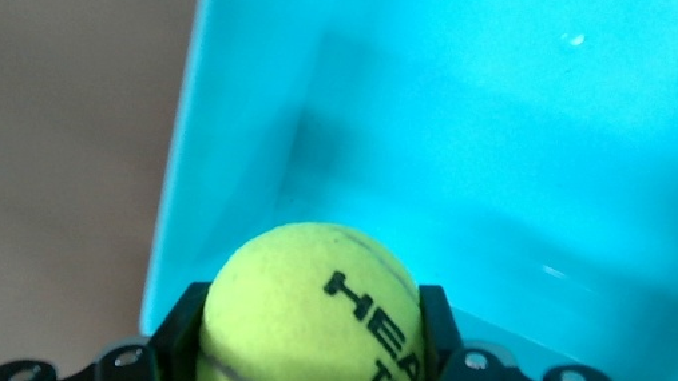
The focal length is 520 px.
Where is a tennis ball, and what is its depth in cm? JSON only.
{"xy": [310, 336], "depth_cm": 11.9}
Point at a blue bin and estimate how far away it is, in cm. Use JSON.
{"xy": [486, 46], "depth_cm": 24.9}
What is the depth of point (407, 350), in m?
0.127
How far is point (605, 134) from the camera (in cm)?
24.7
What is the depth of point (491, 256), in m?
0.278
